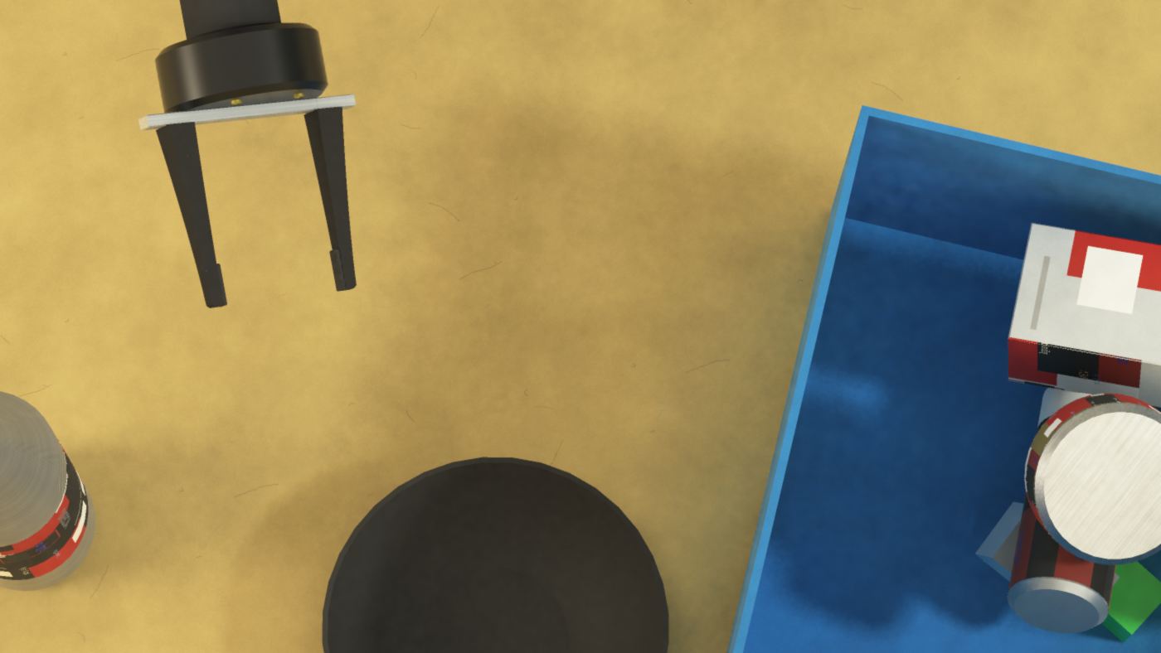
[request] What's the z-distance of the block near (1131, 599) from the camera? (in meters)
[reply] 2.29 m
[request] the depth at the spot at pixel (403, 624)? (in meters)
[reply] 2.31 m
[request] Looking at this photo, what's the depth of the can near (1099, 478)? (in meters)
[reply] 2.15 m
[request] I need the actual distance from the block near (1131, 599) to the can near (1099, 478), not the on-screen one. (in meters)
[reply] 0.17 m
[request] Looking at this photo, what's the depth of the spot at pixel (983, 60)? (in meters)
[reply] 2.39 m
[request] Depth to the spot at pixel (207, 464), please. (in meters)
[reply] 2.34 m
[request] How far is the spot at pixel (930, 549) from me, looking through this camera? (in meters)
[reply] 2.33 m
